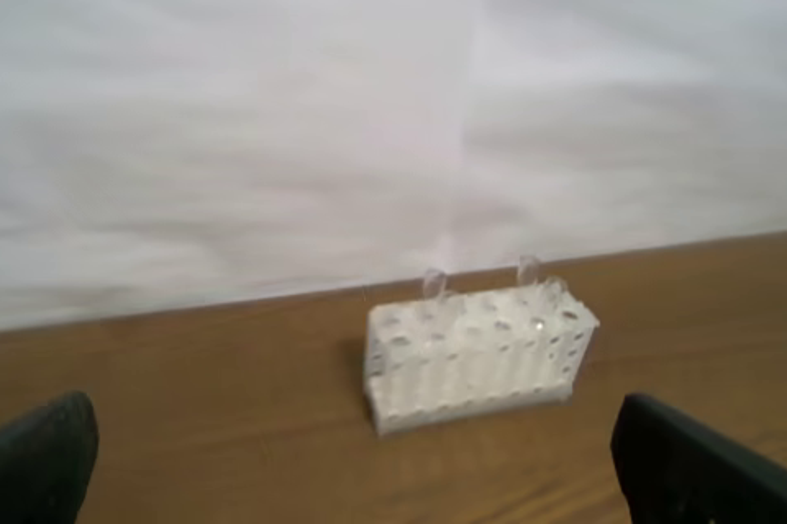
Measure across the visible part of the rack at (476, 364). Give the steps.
True size ~ 19.6 cm
Opposite edges: (364, 360), (594, 316)
Apparent size = sqrt((594 - 364)**2 + (360 - 316)**2) = 234 px
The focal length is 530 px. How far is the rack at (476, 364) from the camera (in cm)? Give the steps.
Depth = focal length * true size / apparent size = 530 * 19.6 / 234 = 44.4 cm
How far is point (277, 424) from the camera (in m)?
0.446
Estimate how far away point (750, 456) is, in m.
0.070
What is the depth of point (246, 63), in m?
0.434
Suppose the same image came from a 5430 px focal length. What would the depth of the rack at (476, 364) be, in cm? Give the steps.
Depth = focal length * true size / apparent size = 5430 * 19.6 / 234 = 454.8 cm
